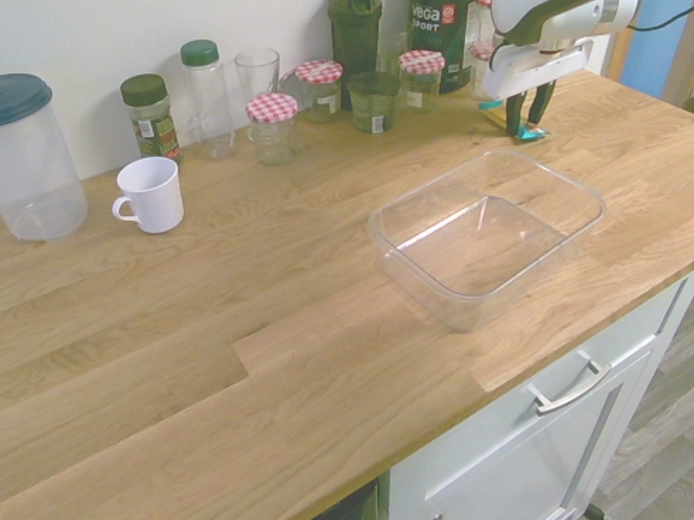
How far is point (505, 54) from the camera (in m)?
0.809
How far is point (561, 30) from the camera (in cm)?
67.7
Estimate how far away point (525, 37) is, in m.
0.678
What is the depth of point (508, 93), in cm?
84.9
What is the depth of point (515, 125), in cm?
91.7
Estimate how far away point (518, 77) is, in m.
0.836
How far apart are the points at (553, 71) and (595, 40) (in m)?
0.077
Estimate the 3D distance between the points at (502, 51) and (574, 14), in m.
0.150
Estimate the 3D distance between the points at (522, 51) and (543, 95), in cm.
13.1
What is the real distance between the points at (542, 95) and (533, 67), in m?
0.087
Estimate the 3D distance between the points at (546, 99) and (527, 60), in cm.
12.0
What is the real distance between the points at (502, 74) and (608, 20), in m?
0.166
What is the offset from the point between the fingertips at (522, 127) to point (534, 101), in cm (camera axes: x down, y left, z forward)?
-4.3, -1.4, -1.9
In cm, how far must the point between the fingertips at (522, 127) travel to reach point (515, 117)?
5.3
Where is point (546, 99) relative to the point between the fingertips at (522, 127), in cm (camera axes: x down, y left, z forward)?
-4.3, -2.5, -3.7
